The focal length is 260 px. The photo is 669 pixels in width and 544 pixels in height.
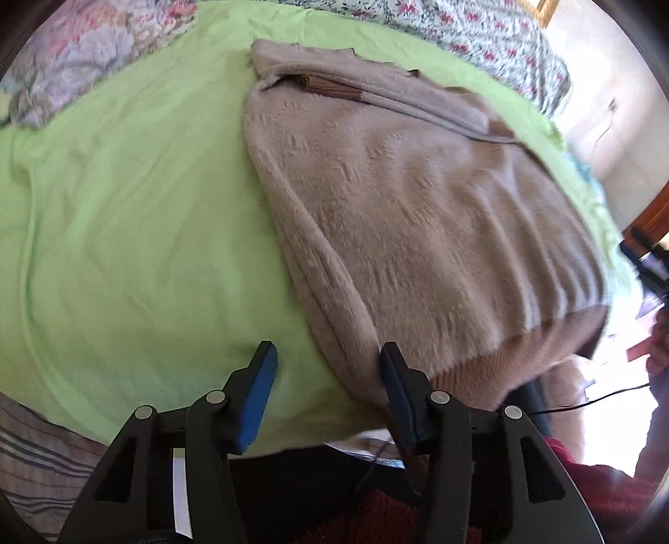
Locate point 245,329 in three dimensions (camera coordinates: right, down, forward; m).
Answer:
(-0.040, 0.023, 0.119)

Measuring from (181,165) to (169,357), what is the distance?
0.408 ft

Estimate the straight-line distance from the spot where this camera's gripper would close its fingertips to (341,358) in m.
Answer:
0.016

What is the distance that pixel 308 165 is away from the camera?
15.5 cm

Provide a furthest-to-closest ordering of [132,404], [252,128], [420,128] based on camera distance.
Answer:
[420,128] > [252,128] > [132,404]

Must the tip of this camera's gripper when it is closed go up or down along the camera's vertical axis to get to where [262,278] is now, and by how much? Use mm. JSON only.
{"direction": "up", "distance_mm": 36}

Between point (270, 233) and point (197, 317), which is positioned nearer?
point (197, 317)

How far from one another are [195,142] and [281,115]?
0.240ft

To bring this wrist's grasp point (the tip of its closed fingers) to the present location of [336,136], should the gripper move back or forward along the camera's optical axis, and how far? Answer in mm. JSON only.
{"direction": "forward", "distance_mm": 43}

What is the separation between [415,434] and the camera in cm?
6.1

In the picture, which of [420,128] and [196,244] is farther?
[420,128]

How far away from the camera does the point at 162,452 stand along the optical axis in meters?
0.053

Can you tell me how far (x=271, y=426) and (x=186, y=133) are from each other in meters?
0.214

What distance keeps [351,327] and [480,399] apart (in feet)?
0.281

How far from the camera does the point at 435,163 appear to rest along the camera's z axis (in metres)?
0.189

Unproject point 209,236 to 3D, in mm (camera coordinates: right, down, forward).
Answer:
(-64, -24, 127)

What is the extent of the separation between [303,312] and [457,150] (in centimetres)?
23.5

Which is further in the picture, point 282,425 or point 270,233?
point 270,233

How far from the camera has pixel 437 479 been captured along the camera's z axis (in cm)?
4.1

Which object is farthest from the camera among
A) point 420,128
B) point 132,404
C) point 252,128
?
point 420,128

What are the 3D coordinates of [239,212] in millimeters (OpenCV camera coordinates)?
(-50, -38, 137)

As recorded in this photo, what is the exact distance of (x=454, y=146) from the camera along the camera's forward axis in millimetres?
228

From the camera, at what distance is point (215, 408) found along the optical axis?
6.5cm

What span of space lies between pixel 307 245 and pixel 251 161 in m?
0.081

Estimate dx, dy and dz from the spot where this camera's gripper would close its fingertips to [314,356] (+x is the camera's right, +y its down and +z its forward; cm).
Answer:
(-0.7, 0.1, -1.0)

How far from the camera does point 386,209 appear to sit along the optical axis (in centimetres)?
14.5

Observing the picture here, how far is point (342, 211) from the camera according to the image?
0.143m
